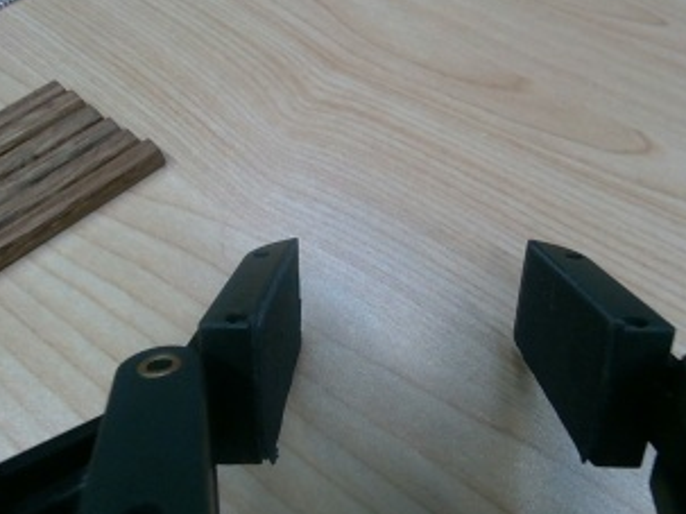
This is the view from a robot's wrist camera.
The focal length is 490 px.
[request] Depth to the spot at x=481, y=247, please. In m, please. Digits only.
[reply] 0.122
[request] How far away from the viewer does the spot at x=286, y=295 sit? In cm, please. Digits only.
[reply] 8.6
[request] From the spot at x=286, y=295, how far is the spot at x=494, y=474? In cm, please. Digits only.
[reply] 5.4
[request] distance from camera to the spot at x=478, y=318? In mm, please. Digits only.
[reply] 112
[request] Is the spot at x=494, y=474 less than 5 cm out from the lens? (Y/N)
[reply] N.
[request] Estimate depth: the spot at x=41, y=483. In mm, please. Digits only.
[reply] 65
